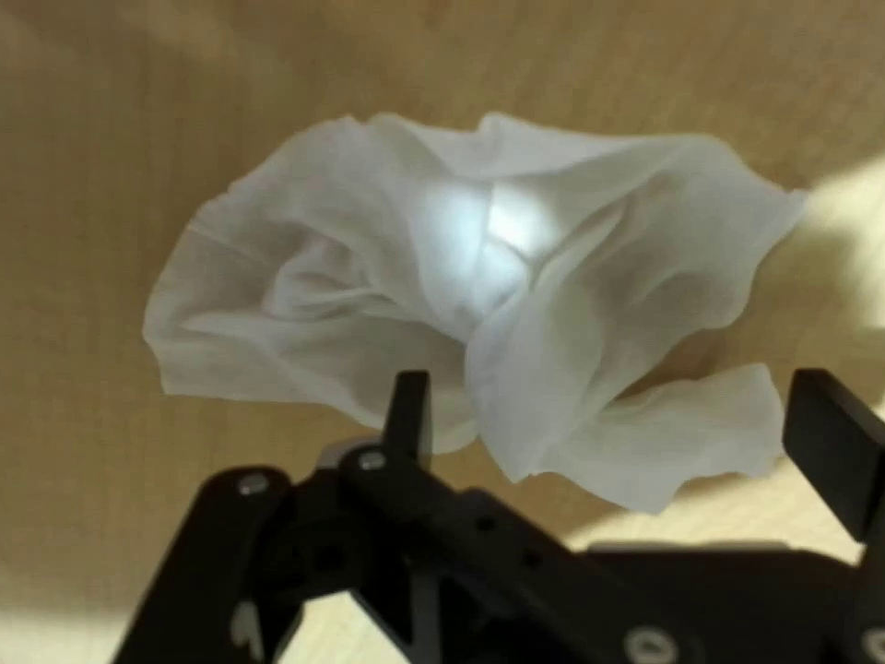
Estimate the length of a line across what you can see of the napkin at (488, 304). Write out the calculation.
Real size ≈ 13.2 cm
Endpoints: (163, 269), (719, 329)
Apparent size = √((719 − 163)² + (329 − 269)²) = 559 px
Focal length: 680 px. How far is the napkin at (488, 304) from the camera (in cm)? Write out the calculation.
Distance = focal length × real size / apparent size = 680 × 13.2 / 559 = 16.1 cm
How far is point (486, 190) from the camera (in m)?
0.137
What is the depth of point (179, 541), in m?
0.095
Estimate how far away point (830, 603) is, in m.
0.087
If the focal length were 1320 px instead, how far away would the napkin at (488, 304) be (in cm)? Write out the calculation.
Distance = focal length × real size / apparent size = 1320 × 13.2 / 559 = 31.2 cm
